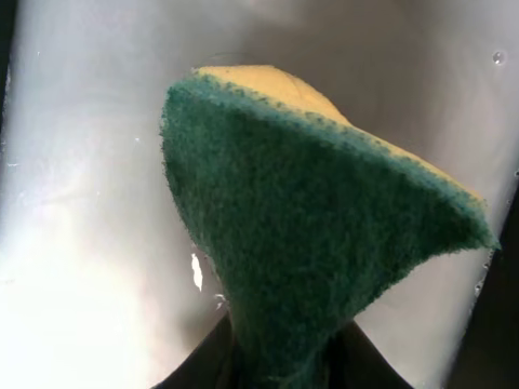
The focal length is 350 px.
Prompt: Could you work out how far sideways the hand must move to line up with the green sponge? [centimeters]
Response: right 0.7 cm

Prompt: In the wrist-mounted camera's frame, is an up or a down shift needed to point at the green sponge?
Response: up

